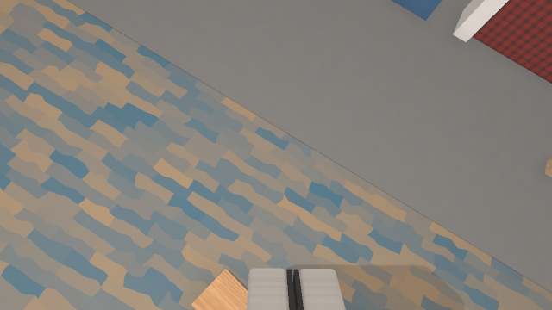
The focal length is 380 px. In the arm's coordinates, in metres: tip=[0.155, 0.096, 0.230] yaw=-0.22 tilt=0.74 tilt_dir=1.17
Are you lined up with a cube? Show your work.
Cube: pixel (222, 294)
Spot straight below the gripper: (229, 302)
Offset right in the image ≈ -0.008 m
Offset up in the image ≈ 0.007 m
Image right, in the arm's axes = (cos(yaw), sin(yaw)) = (cos(-0.22), sin(-0.22)) = (0.976, -0.218)
Image up, in the arm's axes = (-sin(yaw), cos(yaw)) = (0.218, 0.976)
Move = offset right · image right + offset up · image up = -0.008 · (0.976, -0.218) + 0.007 · (0.218, 0.976) = (-0.006, 0.009) m
Target = tip + move = (0.155, 0.096) + (-0.006, 0.009) = (0.149, 0.105) m
Length of the move = √((-0.006)² + 0.009²) = 0.011 m
Lined up (within 0.02 m)? 0.011 < 0.02, so yes
